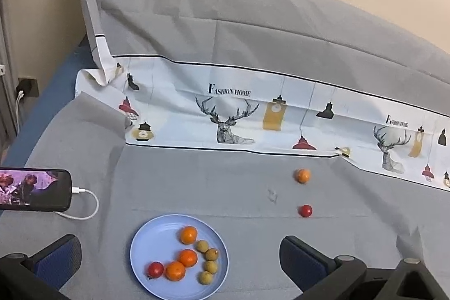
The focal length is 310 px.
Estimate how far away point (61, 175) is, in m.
0.498
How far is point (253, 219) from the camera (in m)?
0.720
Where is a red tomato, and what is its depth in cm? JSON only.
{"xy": [155, 269], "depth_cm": 56.8}
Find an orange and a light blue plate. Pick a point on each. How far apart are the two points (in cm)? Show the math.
Orange: at (176, 270), depth ≈ 56.7 cm
Light blue plate: at (155, 241), depth ≈ 62.9 cm
Gap across the image ≈ 6.2 cm
Depth gap = 62.9 - 56.7 = 6.2 cm
Distance = √(gap across the image² + depth gap²) = √(6.2² + 6.2²) = 8.8 cm
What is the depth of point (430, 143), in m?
0.924
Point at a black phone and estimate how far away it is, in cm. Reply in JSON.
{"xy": [3, 188], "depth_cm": 44.3}
